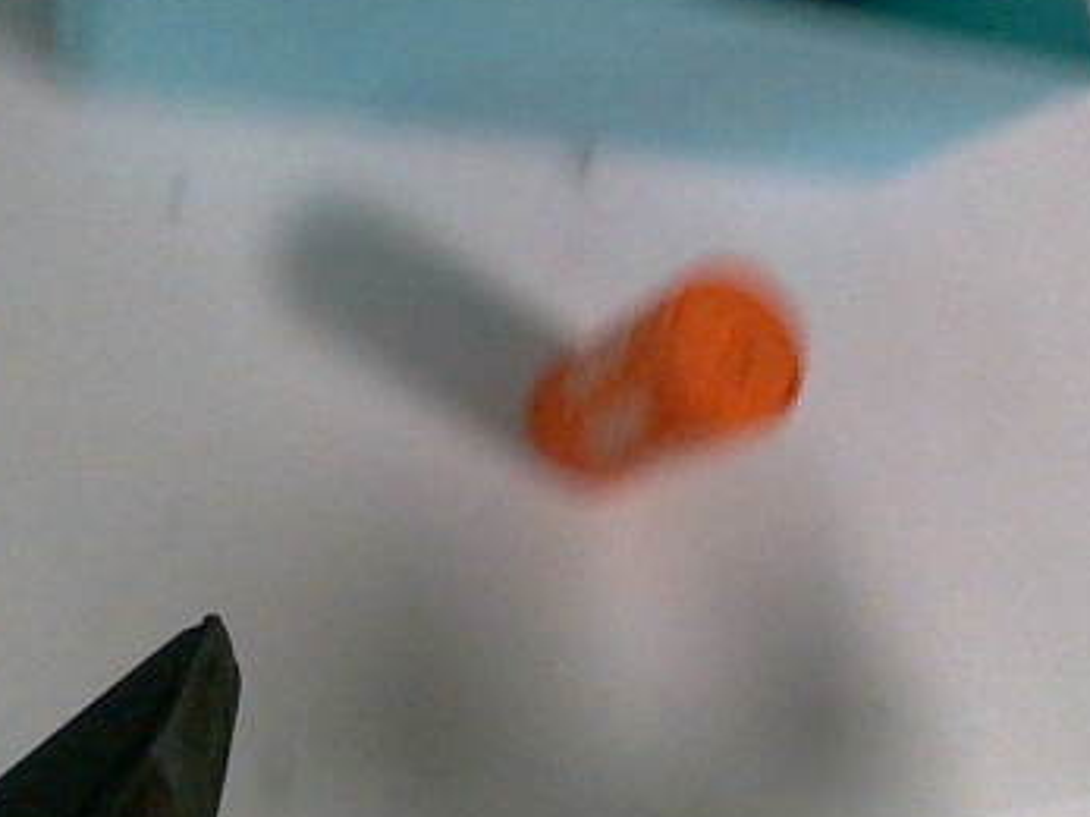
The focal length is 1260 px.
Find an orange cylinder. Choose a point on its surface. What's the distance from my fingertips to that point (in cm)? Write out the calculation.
Where the fingertips would meet: pixel (718, 638), depth: about 10.2 cm
Orange cylinder: pixel (695, 372), depth: about 30.4 cm
Ahead = object depth - fingertip depth = 30.4 - 10.2 = 20.2 cm
Right of the fingertips: about 1.2 cm
Down from the fingertips: about -2.2 cm
Total distance = sqrt(ahead^2 + right^2 + down^2) = sqrt(20.2^2 + 1.2^2 + (-2.2)^2) = 20.4 cm
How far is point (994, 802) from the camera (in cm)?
43.1
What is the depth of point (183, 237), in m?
0.347
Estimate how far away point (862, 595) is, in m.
0.429
